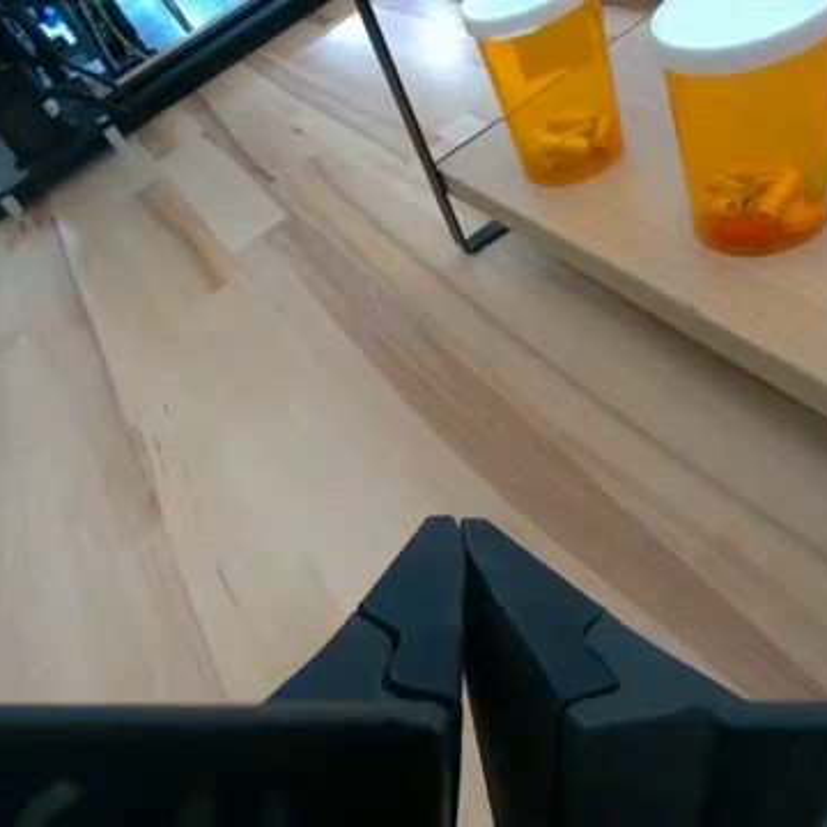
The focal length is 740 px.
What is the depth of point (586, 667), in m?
0.063
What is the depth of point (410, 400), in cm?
30.2
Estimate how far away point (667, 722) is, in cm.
4.2
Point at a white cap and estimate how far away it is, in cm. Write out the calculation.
Location: (717, 35)
Edges: (653, 37), (823, 37)
Apparent span = 823 - 653 = 170 px
True span: about 4.0 cm
Distance = focal length * true span / apparent span = 740 * 4.0 / 170 = 17.4 cm
